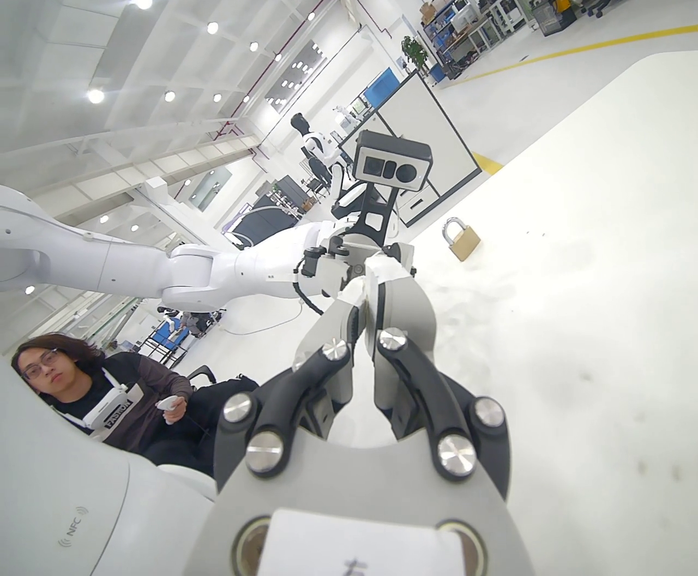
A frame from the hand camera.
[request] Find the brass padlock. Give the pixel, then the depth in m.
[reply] (461,241), 0.384 metres
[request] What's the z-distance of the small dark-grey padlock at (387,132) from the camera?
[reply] No small dark-grey padlock in view.
